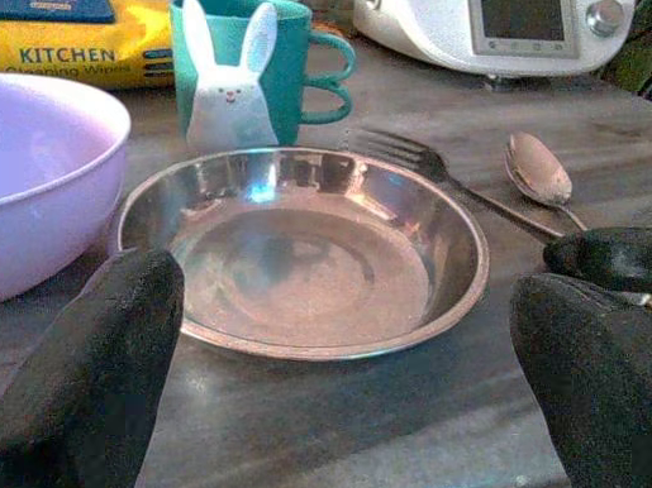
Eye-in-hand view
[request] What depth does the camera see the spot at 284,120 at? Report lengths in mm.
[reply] Approximately 301 mm
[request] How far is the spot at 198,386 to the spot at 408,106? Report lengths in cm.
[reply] Approximately 34.9 cm
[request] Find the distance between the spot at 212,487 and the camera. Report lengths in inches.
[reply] Approximately 6.0 in
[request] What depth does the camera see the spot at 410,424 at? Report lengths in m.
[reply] Approximately 0.178 m
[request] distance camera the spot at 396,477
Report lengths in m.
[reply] Approximately 0.162 m
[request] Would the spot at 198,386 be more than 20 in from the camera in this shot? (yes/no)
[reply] No
